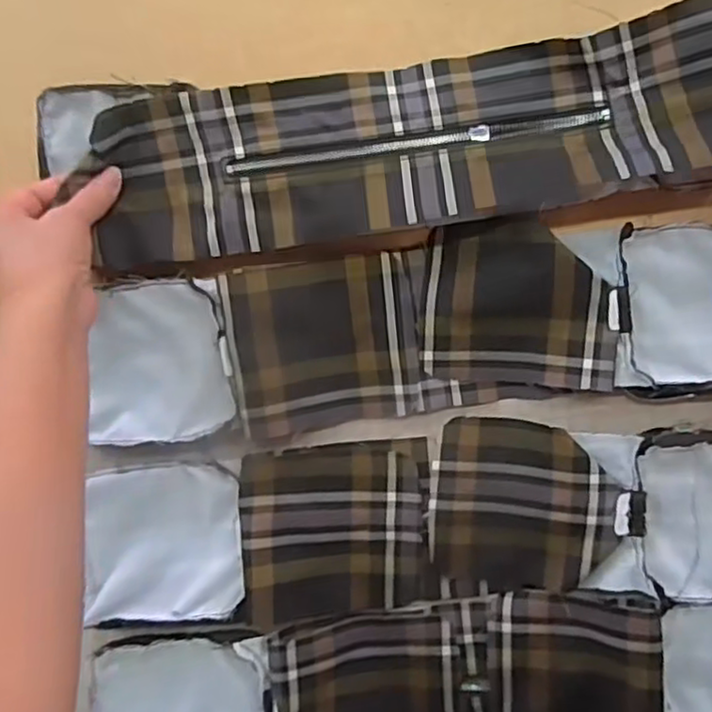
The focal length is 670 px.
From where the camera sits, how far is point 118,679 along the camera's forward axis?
0.546 metres

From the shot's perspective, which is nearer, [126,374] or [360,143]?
[360,143]

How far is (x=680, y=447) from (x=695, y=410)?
0.030 meters

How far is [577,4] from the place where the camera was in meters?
0.409

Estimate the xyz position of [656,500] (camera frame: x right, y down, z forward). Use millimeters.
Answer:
(211, 100, 461)

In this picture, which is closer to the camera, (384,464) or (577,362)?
(577,362)

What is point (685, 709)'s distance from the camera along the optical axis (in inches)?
18.97

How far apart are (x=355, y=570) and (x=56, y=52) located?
42.6 centimetres

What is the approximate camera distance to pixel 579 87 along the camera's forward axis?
421 mm

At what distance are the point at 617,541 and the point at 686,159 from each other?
0.265 m

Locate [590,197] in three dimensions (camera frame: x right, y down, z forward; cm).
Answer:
(15.8, -10.7, 42.5)

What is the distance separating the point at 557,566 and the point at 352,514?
15.0cm

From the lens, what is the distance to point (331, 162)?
454mm

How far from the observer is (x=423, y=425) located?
0.496 meters

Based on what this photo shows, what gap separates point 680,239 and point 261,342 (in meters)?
0.299

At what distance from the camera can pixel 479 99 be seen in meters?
0.434

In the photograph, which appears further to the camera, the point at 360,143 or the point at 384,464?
the point at 384,464

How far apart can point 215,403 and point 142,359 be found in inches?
2.48

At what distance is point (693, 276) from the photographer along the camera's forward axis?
44.0cm

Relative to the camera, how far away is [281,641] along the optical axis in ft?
1.701

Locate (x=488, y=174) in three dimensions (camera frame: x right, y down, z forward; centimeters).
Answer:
(8.9, -12.2, 43.0)
